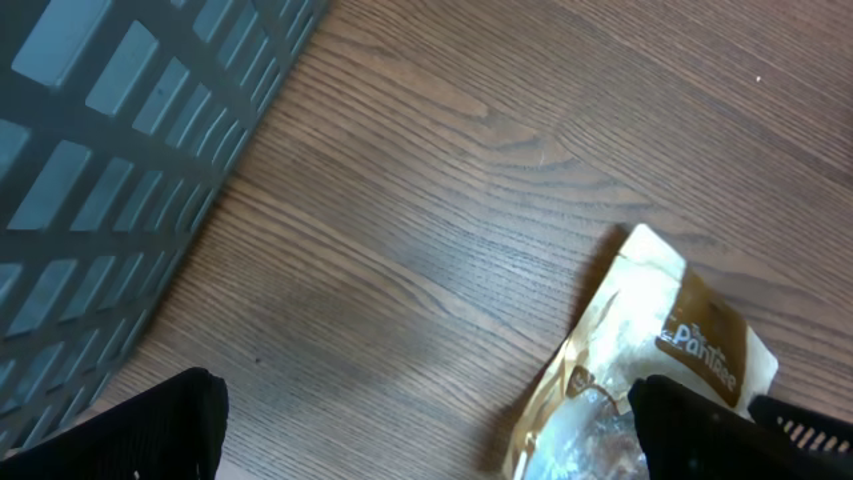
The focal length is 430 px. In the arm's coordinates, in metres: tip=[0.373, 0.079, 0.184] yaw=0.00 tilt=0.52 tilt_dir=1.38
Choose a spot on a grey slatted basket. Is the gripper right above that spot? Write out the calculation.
Grey slatted basket: pixel (167, 119)
Where the gripper would land: (396, 307)
Gap right in the image: about -0.090 m
Gap up in the image: about 0.082 m
Image right, in the arm's axes = (cos(yaw), sin(yaw)) = (cos(0.00), sin(0.00)) = (1.000, 0.000)
Image up, in the arm's axes = (-sin(yaw), cos(yaw)) = (0.000, 1.000)
Move = gap right * image right + gap up * image up = -0.090 * (1.000, 0.000) + 0.082 * (0.000, 1.000) = (-0.090, 0.082) m
Target = tip + move = (0.373, 0.079) + (-0.090, 0.082) = (0.283, 0.161) m
Length of the move = sqrt((-0.090)^2 + 0.082^2) = 0.122 m
Lined up (within 0.02 m)? 0.122 >= 0.02, so no
